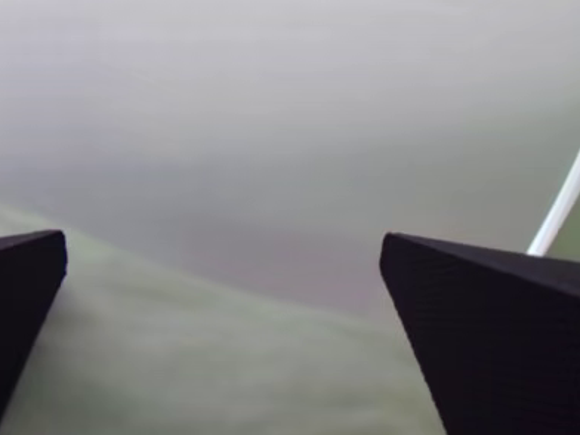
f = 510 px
<question>Roughly how far is point [206, 132] from point [506, 107] in the actual scene? In centimetres, please.</question>
<answer>24.2 cm</answer>
<question>Which one is less deep in the scene, point [506, 107] or point [380, 36]?</question>
<answer>Point [380, 36]</answer>
<question>Who's closer to the camera, point [554, 225] or point [14, 166]?</question>
<answer>Point [14, 166]</answer>
<question>Distance of point [206, 132] from the lens? In centimetres, please.</question>
<answer>28.8 cm</answer>
<question>Does point [487, 370] appear closer to the camera than point [58, 34] in this picture? True or false?</question>
<answer>True</answer>
